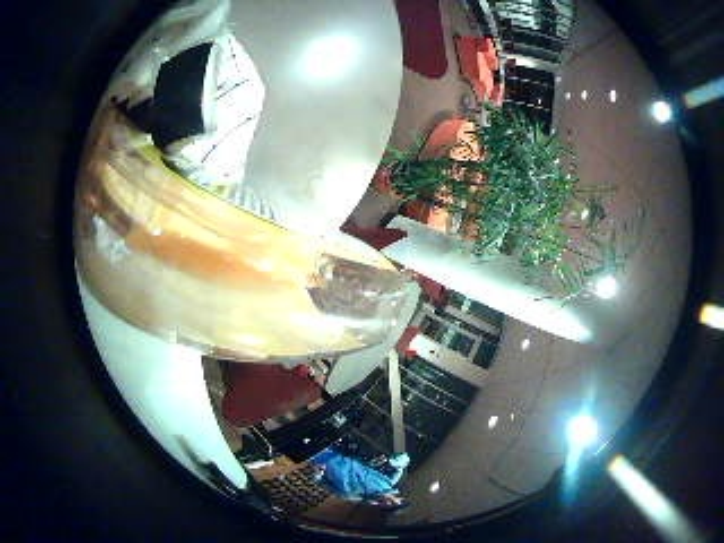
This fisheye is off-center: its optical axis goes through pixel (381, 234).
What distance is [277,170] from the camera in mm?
242

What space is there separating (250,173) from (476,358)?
237.77 inches

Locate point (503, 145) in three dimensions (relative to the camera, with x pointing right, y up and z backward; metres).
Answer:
(0.572, 0.397, -0.676)

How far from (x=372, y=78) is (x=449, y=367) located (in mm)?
5138

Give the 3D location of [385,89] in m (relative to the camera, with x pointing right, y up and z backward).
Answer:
(-0.001, 0.346, -0.354)

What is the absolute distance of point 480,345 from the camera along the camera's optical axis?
3938 millimetres

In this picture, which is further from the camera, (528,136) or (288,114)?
(528,136)

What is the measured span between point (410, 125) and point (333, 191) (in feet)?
6.074

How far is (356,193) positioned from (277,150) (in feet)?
0.675

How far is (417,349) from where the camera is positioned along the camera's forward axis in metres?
4.070

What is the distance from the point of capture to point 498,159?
696mm

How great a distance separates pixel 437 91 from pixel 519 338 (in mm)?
5259

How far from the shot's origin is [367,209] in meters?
1.721

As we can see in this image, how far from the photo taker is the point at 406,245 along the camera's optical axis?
5.872 ft

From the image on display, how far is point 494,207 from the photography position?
31.08 inches

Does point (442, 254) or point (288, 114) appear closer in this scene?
point (288, 114)

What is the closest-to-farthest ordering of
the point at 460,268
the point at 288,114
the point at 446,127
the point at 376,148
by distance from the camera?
the point at 288,114, the point at 376,148, the point at 460,268, the point at 446,127

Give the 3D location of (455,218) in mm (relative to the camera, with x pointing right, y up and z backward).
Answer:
(973, 127, -2269)

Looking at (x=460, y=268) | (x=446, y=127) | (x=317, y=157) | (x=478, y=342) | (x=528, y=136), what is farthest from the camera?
(x=478, y=342)

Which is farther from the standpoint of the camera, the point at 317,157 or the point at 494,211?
the point at 494,211

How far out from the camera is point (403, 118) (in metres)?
1.655

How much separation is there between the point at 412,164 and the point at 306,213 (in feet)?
3.442

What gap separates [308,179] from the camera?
0.970 ft
